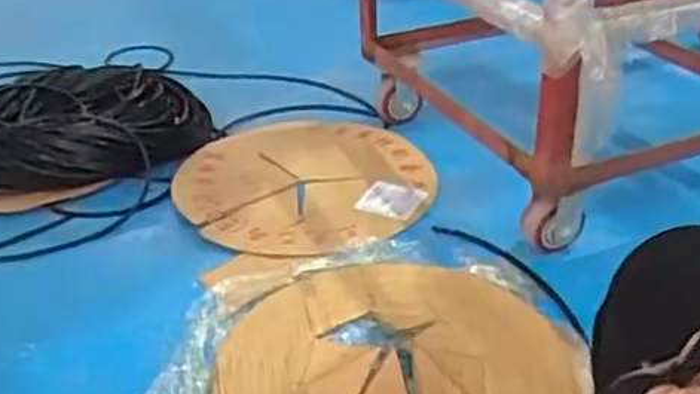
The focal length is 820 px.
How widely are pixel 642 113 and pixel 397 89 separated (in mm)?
456

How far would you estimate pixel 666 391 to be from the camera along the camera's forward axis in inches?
13.74

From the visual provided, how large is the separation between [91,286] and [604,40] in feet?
2.681

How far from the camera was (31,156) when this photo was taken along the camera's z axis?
57.06 inches

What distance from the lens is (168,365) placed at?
1101 mm

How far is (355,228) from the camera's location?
136.1cm

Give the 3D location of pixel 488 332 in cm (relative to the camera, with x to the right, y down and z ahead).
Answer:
(18.6, 18.3, 113.5)

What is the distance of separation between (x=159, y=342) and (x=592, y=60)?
68.8 centimetres

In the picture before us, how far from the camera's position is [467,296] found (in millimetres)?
1201

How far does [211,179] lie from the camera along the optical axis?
1487 mm

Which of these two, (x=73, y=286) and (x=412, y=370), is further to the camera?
(x=73, y=286)

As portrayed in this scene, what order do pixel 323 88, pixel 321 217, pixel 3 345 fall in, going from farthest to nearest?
pixel 323 88 → pixel 321 217 → pixel 3 345

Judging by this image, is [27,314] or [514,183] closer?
[27,314]

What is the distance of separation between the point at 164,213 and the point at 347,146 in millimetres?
388

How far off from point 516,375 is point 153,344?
489mm

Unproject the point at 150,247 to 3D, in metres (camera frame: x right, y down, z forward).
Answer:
(-0.324, 0.082, 1.329)

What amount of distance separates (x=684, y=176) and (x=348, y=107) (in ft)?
2.203

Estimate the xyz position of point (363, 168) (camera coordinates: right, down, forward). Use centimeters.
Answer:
(2.3, -5.3, 151.5)

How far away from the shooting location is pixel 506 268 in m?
1.256

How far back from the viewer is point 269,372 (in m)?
1.073

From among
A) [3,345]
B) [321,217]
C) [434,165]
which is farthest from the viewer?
[434,165]

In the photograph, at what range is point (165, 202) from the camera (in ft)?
4.636

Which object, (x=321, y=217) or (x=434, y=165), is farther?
(x=434, y=165)
